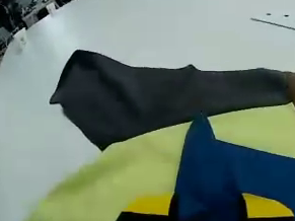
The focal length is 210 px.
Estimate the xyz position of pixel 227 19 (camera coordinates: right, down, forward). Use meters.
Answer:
(0.140, -0.167, 0.346)

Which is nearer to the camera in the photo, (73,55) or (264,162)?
(264,162)

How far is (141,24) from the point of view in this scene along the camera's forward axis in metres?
0.459

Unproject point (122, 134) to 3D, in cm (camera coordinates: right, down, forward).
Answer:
(-2.7, 2.5, 22.9)

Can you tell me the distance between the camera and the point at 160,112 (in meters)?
0.233

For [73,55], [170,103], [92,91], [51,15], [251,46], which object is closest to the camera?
[170,103]

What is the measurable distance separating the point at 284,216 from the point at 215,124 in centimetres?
12.6

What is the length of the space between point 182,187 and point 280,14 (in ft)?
1.140

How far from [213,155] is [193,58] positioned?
165 mm

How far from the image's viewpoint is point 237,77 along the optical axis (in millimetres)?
225

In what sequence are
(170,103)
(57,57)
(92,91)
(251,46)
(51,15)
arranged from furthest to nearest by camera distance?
(51,15)
(57,57)
(92,91)
(251,46)
(170,103)

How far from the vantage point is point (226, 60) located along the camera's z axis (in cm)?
26.0

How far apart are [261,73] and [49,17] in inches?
57.32

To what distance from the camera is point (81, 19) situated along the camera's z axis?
740mm

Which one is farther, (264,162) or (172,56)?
(172,56)

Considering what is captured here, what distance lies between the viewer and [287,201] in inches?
4.57

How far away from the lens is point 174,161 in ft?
0.588

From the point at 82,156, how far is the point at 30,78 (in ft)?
1.208

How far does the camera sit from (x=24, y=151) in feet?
0.930

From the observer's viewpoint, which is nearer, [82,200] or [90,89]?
[82,200]

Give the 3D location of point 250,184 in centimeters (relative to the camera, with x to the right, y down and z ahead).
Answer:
(7.2, 5.7, 13.8)

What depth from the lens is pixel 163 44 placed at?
0.349 metres

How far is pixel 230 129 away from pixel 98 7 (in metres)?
0.808
